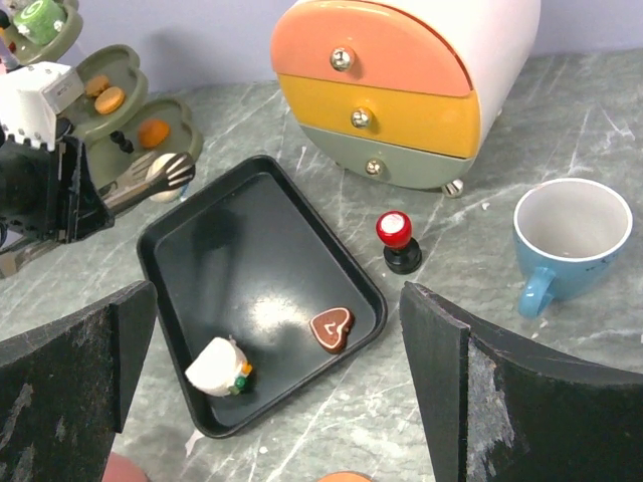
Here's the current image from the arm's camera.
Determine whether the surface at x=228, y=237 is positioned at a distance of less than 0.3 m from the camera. No.
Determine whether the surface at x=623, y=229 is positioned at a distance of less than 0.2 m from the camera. No.
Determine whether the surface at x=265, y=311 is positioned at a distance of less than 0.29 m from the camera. No.
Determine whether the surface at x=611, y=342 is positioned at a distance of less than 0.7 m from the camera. Yes.
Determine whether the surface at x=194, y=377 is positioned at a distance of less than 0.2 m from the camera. No.
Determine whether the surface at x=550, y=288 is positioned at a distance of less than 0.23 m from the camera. No.
